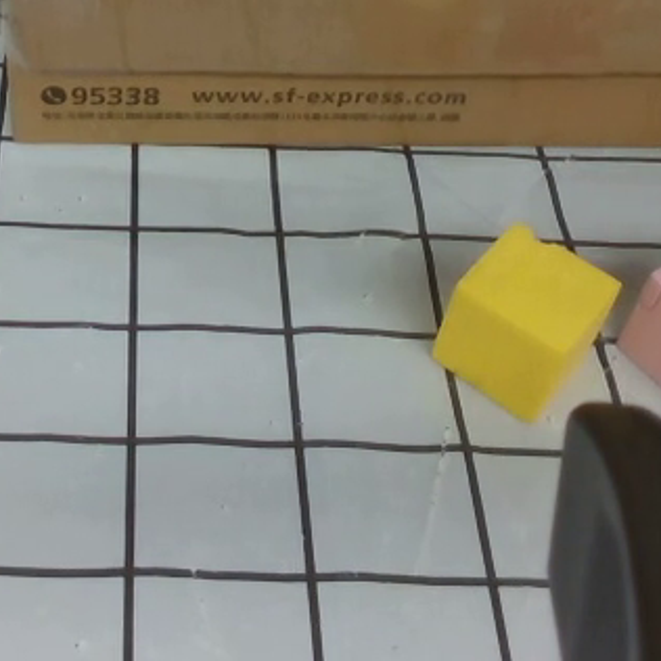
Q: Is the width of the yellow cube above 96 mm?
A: No
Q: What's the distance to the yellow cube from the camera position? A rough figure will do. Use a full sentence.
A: The z-distance from the camera to the yellow cube is 366 mm.
